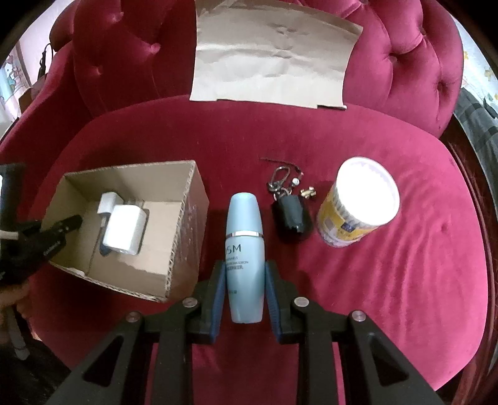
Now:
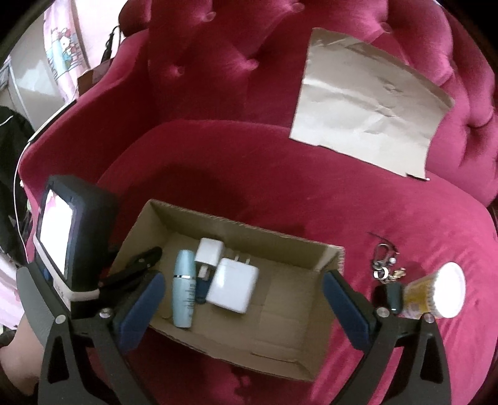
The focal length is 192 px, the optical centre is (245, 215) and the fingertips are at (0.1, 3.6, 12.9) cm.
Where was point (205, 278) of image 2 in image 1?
[106, 227]
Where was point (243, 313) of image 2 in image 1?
[135, 254]
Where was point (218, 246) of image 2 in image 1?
[112, 196]
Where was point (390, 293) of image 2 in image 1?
[288, 209]
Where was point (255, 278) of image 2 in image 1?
[141, 217]
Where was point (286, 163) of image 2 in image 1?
[183, 120]
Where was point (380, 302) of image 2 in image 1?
[276, 222]
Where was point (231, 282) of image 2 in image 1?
[119, 222]
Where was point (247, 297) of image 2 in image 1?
[135, 237]
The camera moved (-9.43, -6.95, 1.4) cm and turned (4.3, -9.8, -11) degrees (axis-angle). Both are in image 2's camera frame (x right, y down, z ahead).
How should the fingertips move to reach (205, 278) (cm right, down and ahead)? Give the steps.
In image 1: (106, 227)
Lens distortion: too large to triangulate
Depth by eye ≈ 20.2 cm
Right of the camera ≈ -4.4 cm
Down from the camera ≈ 6.9 cm
From the fingertips = (right, down, depth) - fingertips = (-4.4, 6.9, 20.2) - (0.1, 3.6, 12.9) = (-4.5, 3.3, 7.3) cm
Would the fingertips close on that exact spot? no
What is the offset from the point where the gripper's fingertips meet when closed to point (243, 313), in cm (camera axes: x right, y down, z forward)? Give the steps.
In image 1: (135, 254)
Lens distortion: too large to triangulate
Depth by eye ≈ 17.6 cm
Right of the camera ≈ -0.2 cm
Down from the camera ≈ 9.9 cm
From the fingertips = (right, down, depth) - fingertips = (-0.2, 9.9, 17.6) - (0.1, 3.6, 12.9) = (-0.3, 6.3, 4.7) cm
Would the fingertips close on that exact spot? no
